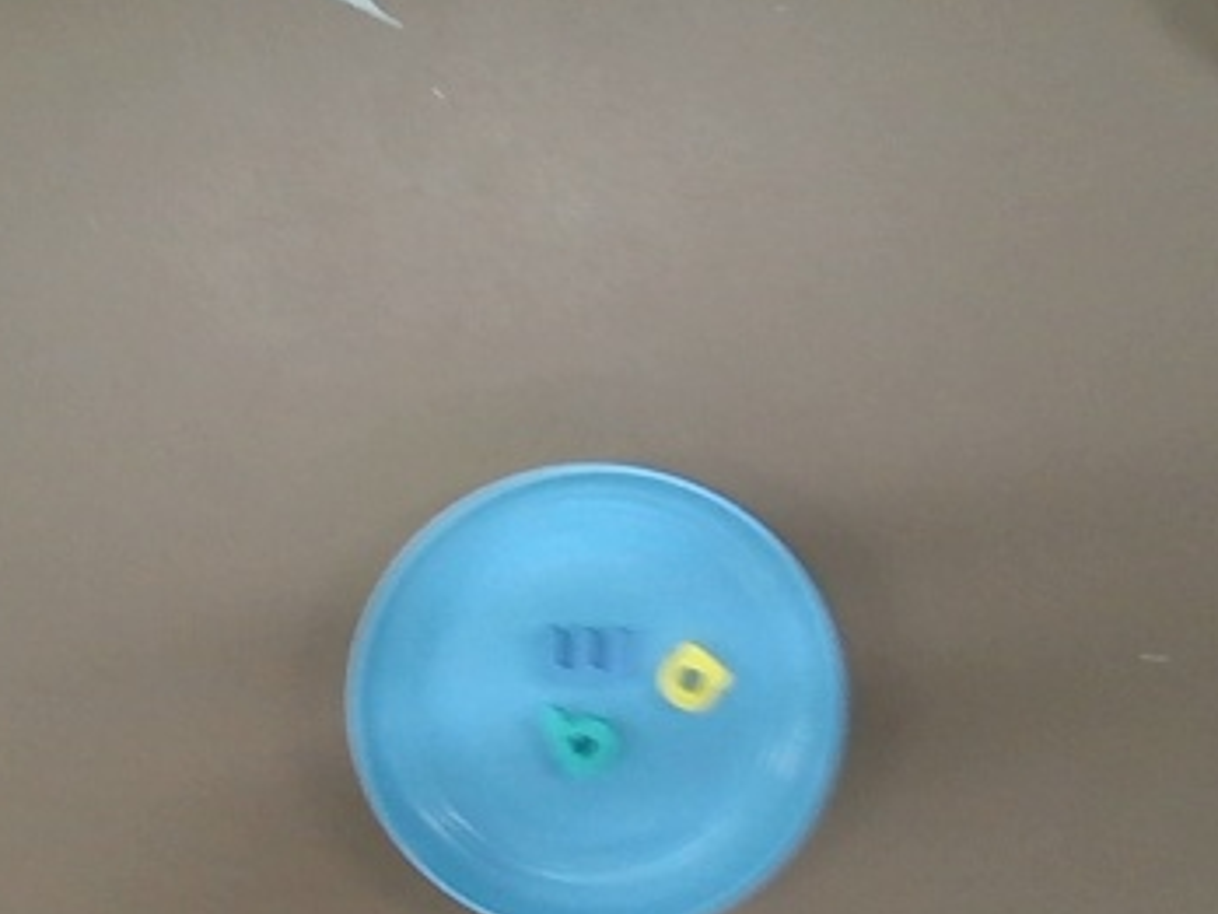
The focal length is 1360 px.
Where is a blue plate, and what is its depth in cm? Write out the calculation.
Location: (593, 660)
Edge pixels: (348, 703), (845, 703)
Size in the image = 845 - 348 = 497 px
Real size ≈ 20.0 cm
Depth = focal length * real size / size in the image = 1360 * 20.0 / 497 = 54.7 cm
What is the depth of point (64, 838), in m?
0.587
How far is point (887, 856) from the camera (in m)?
0.575
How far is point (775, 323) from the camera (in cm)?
54.5
